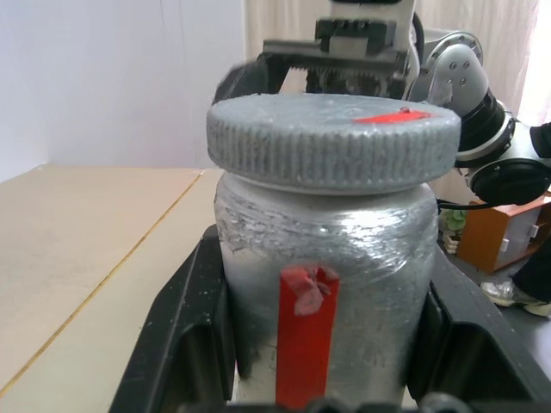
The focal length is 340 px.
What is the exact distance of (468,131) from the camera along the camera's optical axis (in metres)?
0.273

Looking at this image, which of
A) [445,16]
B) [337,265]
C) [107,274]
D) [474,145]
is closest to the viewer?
[337,265]

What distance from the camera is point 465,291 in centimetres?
6.4

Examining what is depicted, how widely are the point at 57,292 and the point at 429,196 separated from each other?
413 mm

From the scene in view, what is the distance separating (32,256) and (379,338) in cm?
49.5

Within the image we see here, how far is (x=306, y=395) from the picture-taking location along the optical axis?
2.55 inches

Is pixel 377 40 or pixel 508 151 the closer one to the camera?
pixel 377 40

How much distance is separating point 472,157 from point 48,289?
0.447m

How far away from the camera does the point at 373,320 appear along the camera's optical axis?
2.33 inches

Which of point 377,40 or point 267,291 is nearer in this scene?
point 267,291

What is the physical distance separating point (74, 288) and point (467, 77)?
16.66 inches

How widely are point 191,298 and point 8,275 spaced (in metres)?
0.450

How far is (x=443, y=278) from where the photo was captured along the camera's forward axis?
67 millimetres

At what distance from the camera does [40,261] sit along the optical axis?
0.420 m

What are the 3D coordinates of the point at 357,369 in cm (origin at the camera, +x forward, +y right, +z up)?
(6.4, 1.5, -3.0)

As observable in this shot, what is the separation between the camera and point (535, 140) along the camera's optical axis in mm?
290

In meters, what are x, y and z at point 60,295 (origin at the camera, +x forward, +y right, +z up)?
(0.360, -0.232, -0.093)

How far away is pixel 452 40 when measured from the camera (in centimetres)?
22.8

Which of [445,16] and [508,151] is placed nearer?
[508,151]

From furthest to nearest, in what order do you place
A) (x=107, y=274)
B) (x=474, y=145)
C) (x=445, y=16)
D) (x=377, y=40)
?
(x=445, y=16), (x=107, y=274), (x=474, y=145), (x=377, y=40)

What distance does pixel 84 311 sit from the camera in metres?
0.337

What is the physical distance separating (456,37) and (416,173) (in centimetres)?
23.2

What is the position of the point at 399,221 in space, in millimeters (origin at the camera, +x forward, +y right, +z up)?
(57, 21, -2)
